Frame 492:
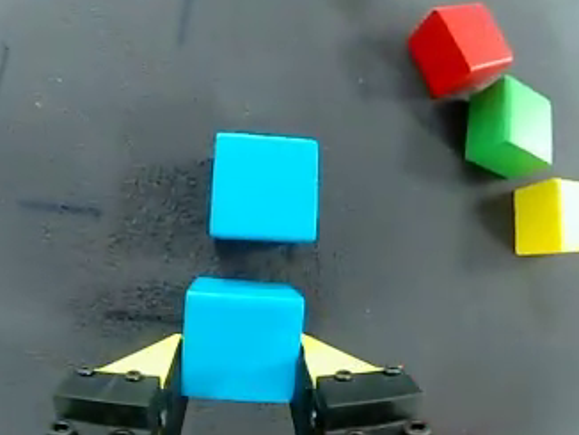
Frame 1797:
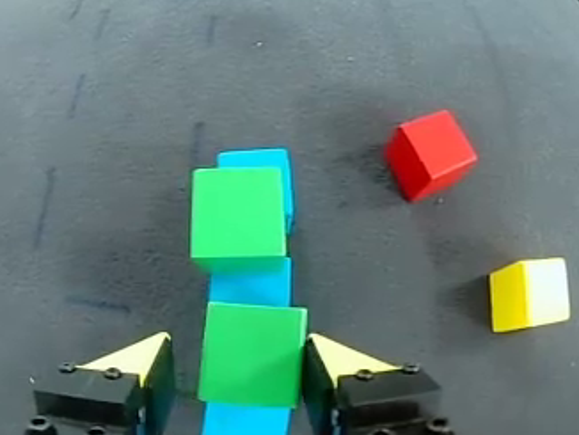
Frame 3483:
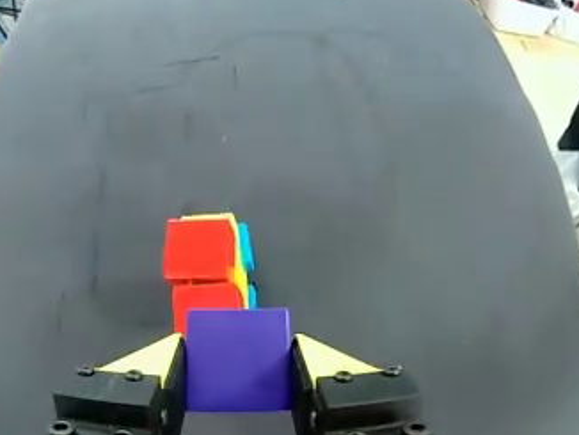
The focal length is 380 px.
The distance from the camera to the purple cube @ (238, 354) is 97 millimetres.
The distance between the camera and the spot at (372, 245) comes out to 299 millimetres.
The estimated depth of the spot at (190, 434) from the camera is 240 millimetres.
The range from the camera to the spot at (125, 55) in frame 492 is 131 millimetres.
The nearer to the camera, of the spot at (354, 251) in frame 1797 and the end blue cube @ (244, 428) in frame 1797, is the end blue cube @ (244, 428) in frame 1797.
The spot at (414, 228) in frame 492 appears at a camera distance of 145 millimetres.
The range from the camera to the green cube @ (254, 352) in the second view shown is 101 millimetres.
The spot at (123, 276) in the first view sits 123 millimetres from the camera.
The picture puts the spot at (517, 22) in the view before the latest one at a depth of 246 millimetres.
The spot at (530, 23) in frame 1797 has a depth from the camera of 248 millimetres.
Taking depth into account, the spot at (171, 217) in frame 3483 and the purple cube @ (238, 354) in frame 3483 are 225 millimetres apart.
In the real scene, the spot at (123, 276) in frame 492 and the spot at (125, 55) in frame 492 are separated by 88 millimetres, point to point.
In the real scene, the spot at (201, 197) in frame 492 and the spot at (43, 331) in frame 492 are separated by 81 millimetres, point to point.
